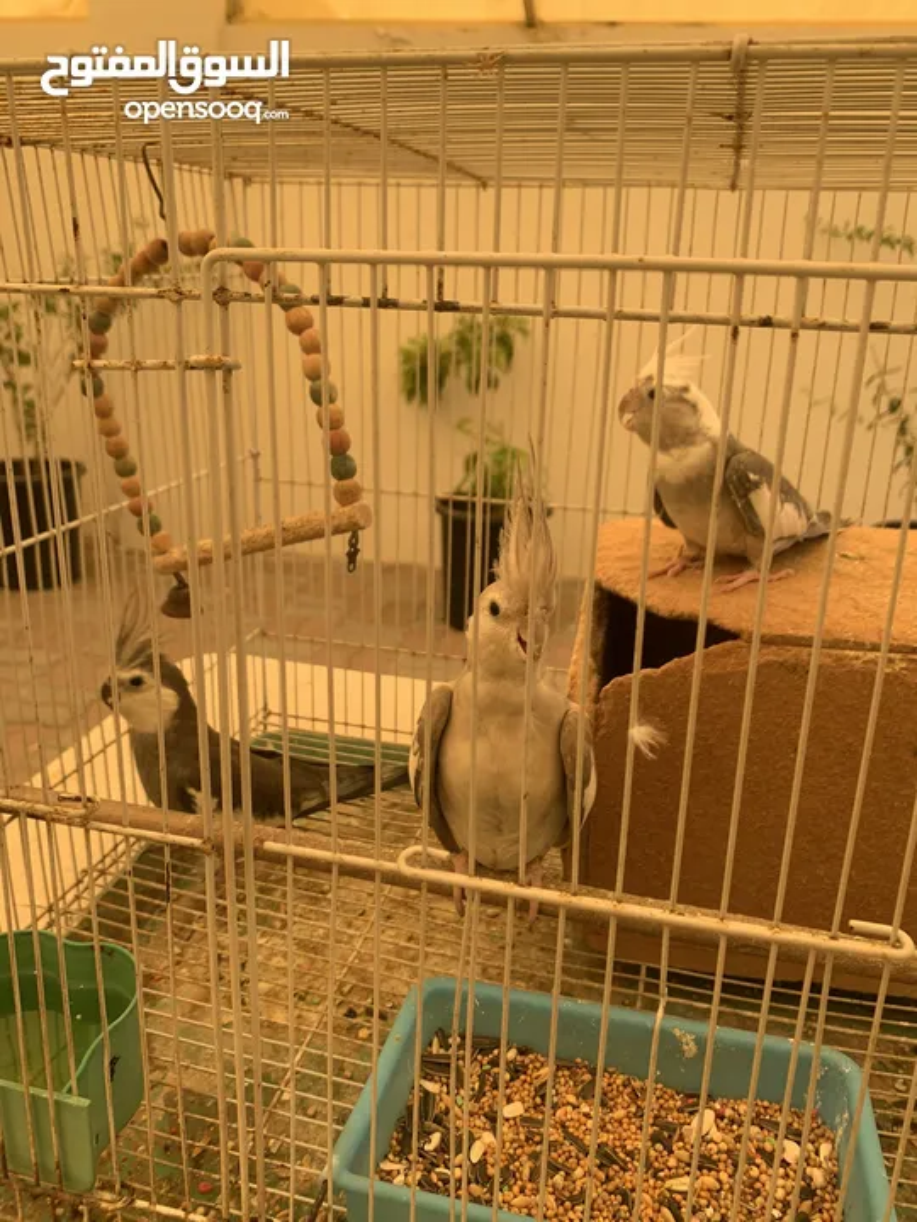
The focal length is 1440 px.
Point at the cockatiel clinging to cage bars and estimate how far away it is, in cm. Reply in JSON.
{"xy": [508, 720], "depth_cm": 71.3}
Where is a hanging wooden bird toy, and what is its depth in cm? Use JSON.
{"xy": [318, 392], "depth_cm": 71.2}
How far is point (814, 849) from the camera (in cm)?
76.2
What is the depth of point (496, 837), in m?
0.761
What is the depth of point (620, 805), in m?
0.797
